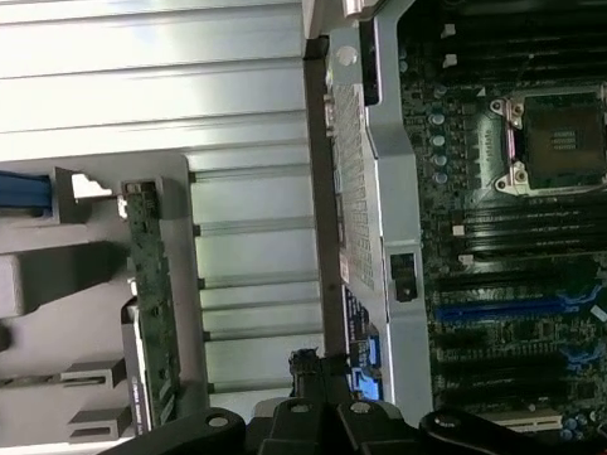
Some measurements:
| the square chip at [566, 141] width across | 5.7 centimetres. |
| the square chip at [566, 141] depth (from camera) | 35.0 centimetres. |
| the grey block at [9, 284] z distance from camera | 22.2 centimetres. |
